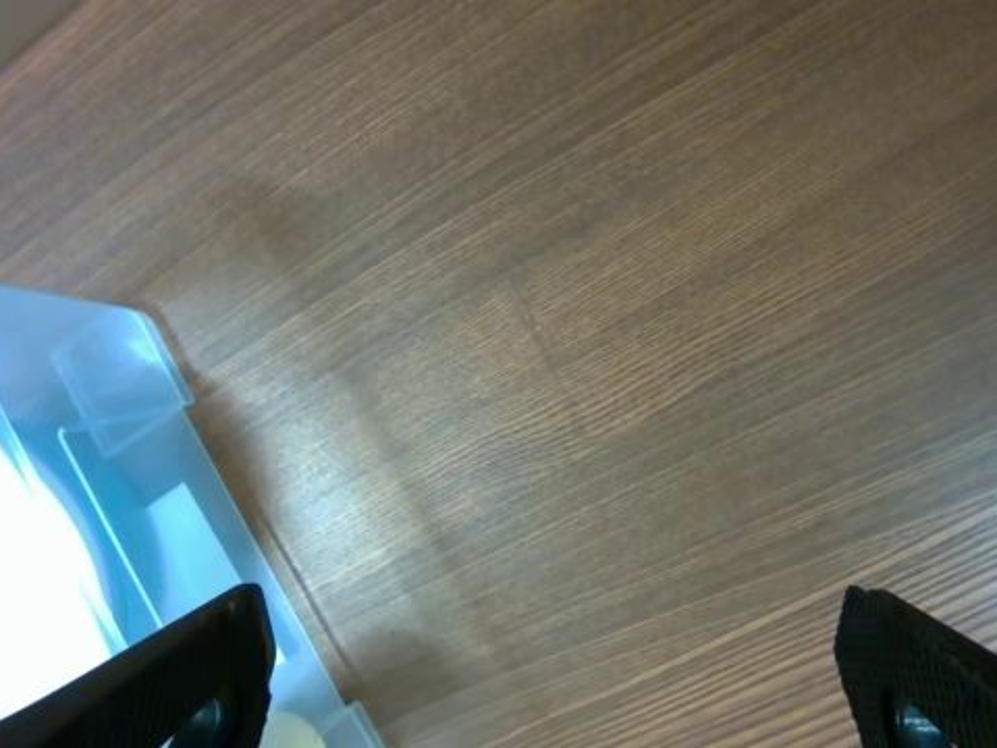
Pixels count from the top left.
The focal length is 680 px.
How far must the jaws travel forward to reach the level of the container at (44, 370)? 21.1 cm
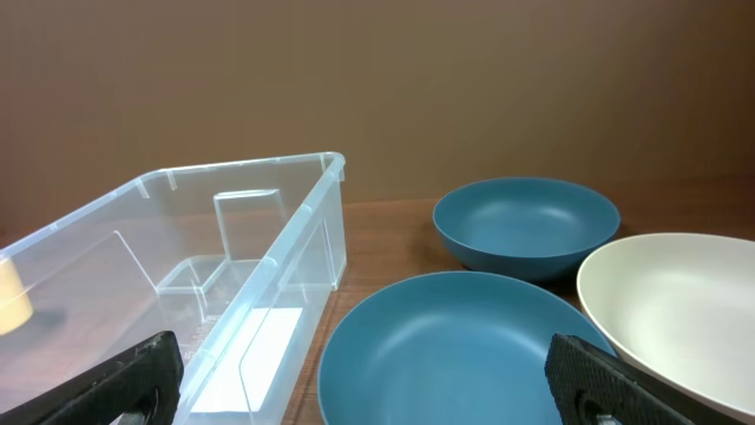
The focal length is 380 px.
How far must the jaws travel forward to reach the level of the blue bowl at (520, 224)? 37.5 cm
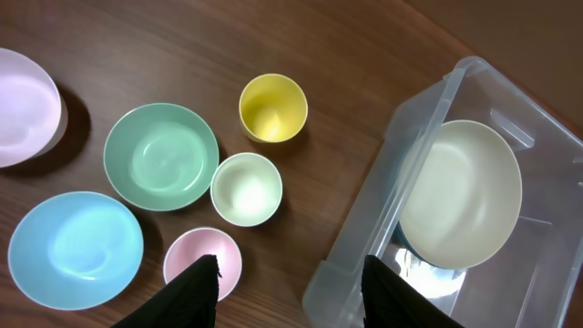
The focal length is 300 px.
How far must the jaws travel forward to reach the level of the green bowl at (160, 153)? 26.5 cm
